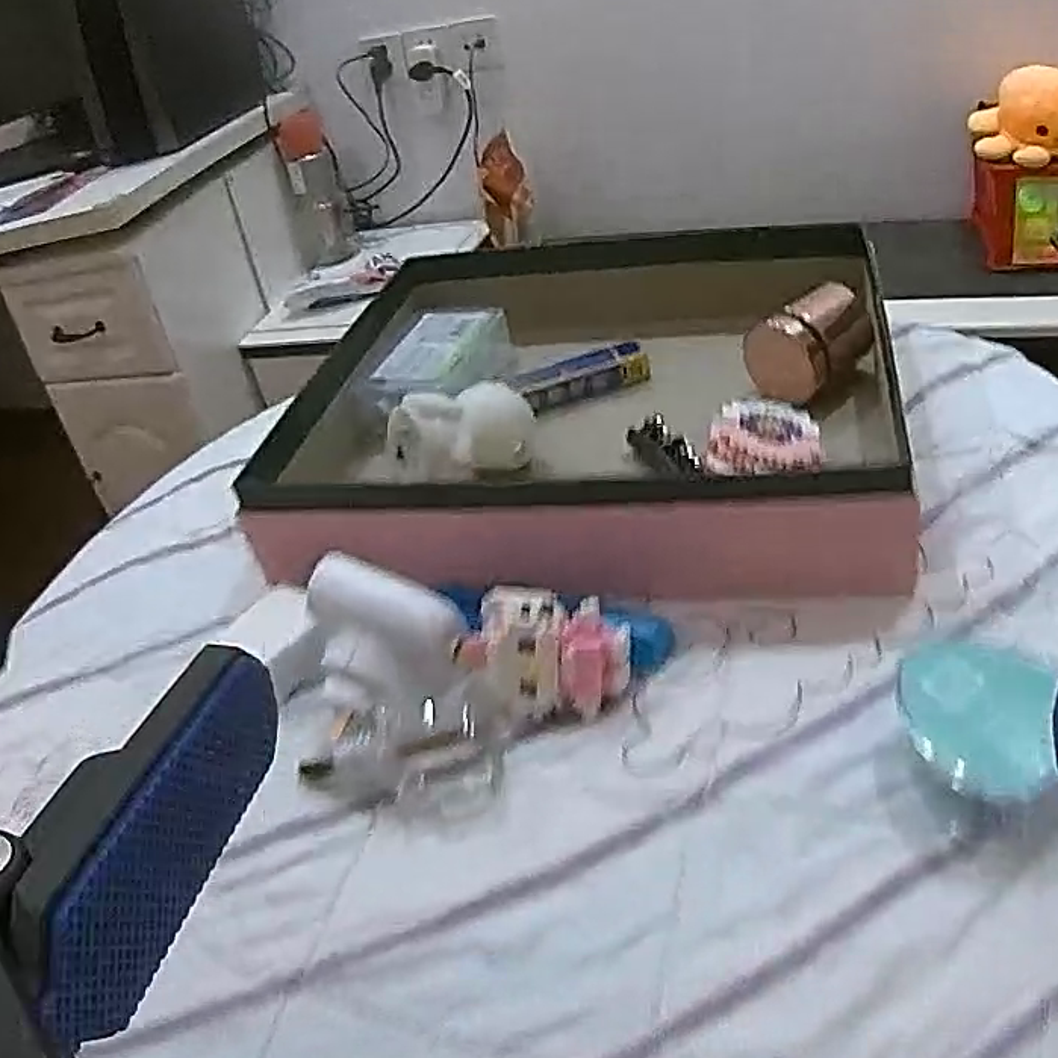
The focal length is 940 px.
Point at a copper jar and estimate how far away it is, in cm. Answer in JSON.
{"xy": [807, 338], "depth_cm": 44.7}
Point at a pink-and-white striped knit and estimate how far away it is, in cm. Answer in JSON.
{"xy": [765, 436], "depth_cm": 40.1}
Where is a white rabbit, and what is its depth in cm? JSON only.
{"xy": [466, 429], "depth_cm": 41.5}
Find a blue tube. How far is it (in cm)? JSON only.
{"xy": [583, 376], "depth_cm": 49.3}
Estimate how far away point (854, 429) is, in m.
0.444
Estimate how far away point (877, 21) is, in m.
1.313
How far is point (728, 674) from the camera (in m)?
0.329
